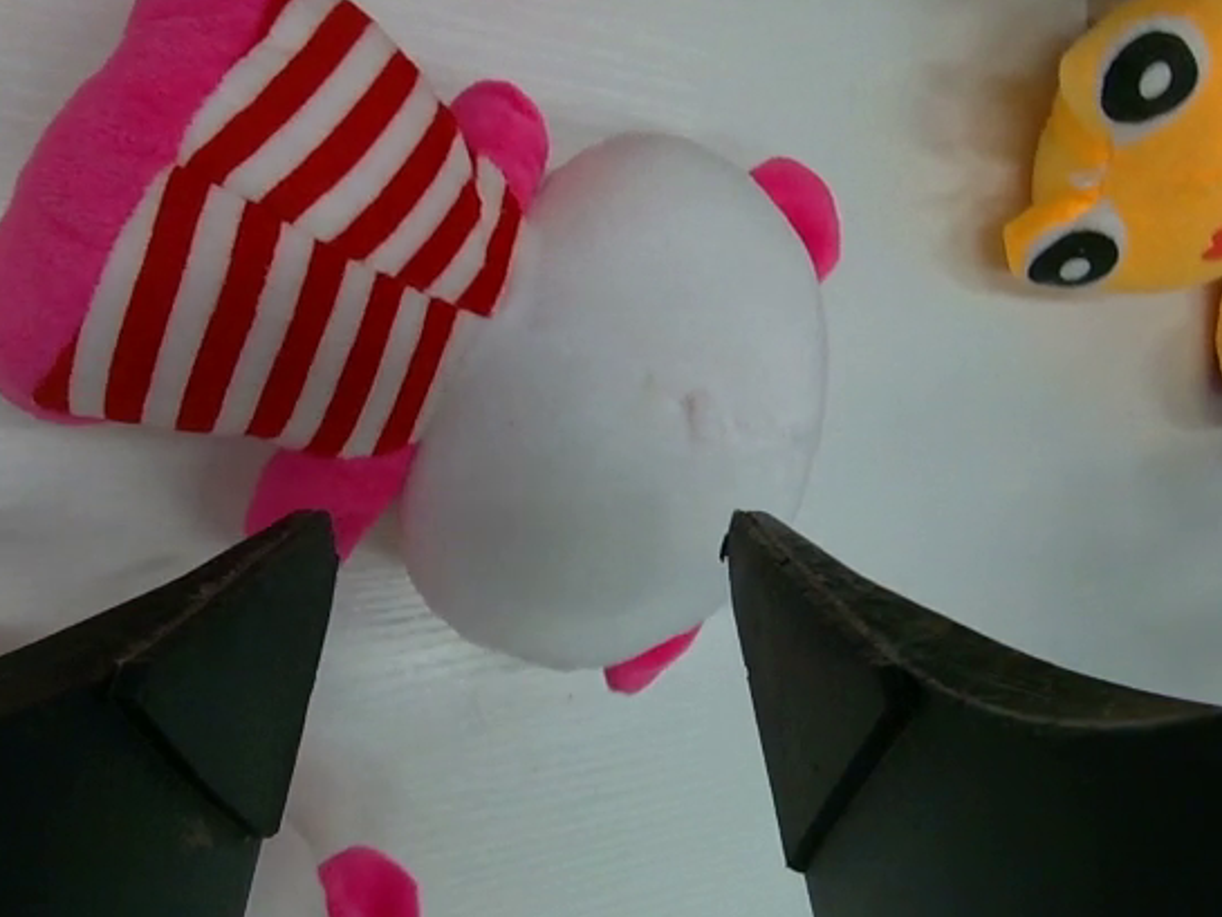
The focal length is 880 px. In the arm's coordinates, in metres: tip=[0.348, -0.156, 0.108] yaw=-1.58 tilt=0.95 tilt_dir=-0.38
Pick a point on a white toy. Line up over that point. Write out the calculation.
White toy: at (256, 238)
Going straight down, the gripper lands at: (453, 504)
Offset right in the image ≈ -0.040 m
Offset up in the image ≈ 0.050 m
Image right, in the arm's axes = (cos(yaw), sin(yaw)) = (cos(-1.58), sin(-1.58)) = (-0.009, -1.000)
Image up, in the arm's axes = (-sin(yaw), cos(yaw)) = (1.000, -0.009)
Move = offset right × image right + offset up × image up = -0.040 × (-0.009, -1.000) + 0.050 × (1.000, -0.009) = (0.050, 0.040) m
New position = tip + move = (0.348, -0.156) + (0.050, 0.040) = (0.398, -0.116) m
Length of the move = √(0.050² + 0.040²) = 0.064 m
Lined up to begin with (within 0.02 m)? 0.064 ≥ 0.02, so no
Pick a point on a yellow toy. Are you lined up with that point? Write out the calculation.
Yellow toy: at (1153, 173)
Going straight down, the gripper lands at: (453, 504)
Offset right in the image ≈ 0.239 m
Offset up in the image ≈ 0.095 m
Image right, in the arm's axes = (cos(yaw), sin(yaw)) = (cos(-1.58), sin(-1.58)) = (-0.009, -1.000)
Image up, in the arm's axes = (-sin(yaw), cos(yaw)) = (1.000, -0.009)
Move = offset right × image right + offset up × image up = 0.239 × (-0.009, -1.000) + 0.095 × (1.000, -0.009) = (0.093, -0.240) m
New position = tip + move = (0.348, -0.156) + (0.093, -0.240) = (0.441, -0.396) m
Length of the move = √(0.093² + (-0.240)²) = 0.257 m
Lined up (within 0.02 m)? 0.257 ≥ 0.02, so no
